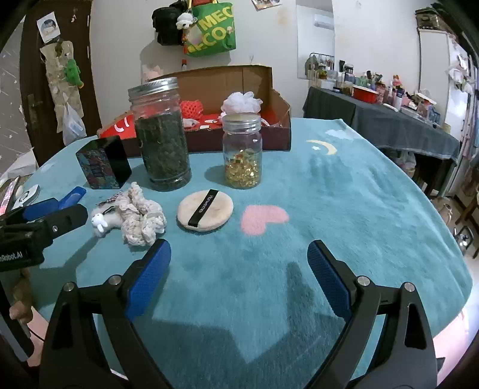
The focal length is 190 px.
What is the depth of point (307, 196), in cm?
19.0
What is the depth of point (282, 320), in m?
0.092
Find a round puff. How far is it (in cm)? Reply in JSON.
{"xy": [205, 214], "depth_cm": 15.8}
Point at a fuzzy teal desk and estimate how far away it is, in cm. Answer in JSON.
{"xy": [344, 194], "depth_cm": 18.8}
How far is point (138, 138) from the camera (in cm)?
17.5
